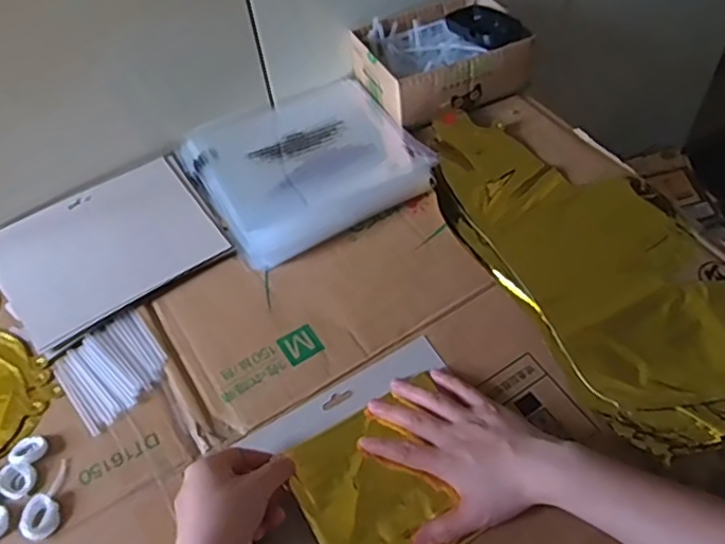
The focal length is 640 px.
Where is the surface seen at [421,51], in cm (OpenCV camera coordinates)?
(7.4, -27.4, 79.2)

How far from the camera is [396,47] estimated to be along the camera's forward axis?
0.784 meters

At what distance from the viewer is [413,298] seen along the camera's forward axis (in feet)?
2.035

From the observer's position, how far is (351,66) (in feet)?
2.664

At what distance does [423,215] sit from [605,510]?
0.346 meters

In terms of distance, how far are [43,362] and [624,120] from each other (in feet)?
3.690

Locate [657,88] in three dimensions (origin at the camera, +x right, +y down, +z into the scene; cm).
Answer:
(59.1, -36.8, 124.3)

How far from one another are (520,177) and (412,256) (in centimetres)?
16.8

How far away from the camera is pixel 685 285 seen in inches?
24.11

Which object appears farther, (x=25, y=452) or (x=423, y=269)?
(x=423, y=269)

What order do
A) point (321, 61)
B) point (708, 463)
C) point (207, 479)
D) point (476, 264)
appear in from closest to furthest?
1. point (207, 479)
2. point (708, 463)
3. point (476, 264)
4. point (321, 61)

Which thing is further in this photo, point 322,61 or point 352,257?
point 322,61

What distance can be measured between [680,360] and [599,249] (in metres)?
0.134

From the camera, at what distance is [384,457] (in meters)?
0.516

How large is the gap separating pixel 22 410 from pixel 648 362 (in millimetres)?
555

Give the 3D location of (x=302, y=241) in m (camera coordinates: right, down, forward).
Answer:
(-0.061, -0.031, 0.663)

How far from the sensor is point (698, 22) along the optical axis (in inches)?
49.94

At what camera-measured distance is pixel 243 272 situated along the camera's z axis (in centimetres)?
65.2

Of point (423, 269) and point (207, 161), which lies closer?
point (423, 269)

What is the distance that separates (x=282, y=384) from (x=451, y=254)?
214 millimetres

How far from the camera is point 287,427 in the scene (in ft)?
1.778

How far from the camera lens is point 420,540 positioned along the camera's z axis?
0.481m

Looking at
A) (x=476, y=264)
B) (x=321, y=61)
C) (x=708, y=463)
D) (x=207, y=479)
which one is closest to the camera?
(x=207, y=479)
